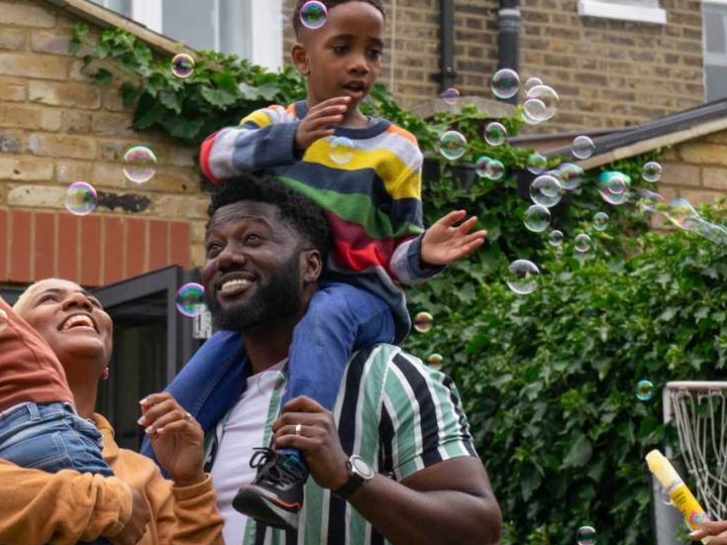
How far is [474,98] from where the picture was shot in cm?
956

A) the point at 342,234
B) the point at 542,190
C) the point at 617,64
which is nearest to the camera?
the point at 342,234

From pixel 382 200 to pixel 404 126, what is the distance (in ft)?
16.1

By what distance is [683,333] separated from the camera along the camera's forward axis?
625cm

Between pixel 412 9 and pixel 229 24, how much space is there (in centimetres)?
112

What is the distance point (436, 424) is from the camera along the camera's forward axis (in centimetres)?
373

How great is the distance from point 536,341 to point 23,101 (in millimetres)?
2765

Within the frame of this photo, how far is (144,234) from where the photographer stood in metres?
8.62

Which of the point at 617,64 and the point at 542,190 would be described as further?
the point at 617,64

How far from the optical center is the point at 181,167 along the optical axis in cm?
888

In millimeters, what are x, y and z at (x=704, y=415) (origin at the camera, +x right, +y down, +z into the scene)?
(1034, 433, 5860)

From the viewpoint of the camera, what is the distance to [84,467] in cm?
349

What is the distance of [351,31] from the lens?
4.17m

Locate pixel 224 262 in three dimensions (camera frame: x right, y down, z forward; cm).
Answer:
(-27, -2, 380)

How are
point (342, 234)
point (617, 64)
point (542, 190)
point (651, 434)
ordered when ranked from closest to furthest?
point (342, 234) → point (542, 190) → point (651, 434) → point (617, 64)

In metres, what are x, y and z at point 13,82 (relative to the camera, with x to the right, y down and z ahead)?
(-1.54, -0.84, 8.68)

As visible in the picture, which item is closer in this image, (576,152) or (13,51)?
(576,152)

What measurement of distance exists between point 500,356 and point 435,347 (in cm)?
82

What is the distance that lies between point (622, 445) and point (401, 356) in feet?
9.07

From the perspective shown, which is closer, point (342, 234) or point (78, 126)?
point (342, 234)

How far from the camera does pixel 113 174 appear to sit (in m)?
8.74

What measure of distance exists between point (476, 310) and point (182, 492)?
474 centimetres

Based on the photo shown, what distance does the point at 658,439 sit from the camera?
20.6 ft
